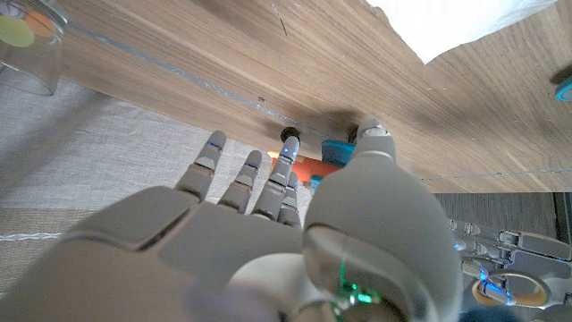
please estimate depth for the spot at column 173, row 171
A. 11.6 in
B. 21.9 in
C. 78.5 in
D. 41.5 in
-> B
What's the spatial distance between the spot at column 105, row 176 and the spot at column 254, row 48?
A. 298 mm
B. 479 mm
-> B
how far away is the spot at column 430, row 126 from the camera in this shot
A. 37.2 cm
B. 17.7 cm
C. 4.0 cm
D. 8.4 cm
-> A
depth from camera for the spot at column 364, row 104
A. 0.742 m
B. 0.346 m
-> B
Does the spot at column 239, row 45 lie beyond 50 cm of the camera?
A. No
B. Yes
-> A
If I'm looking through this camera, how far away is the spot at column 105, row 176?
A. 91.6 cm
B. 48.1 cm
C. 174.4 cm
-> B
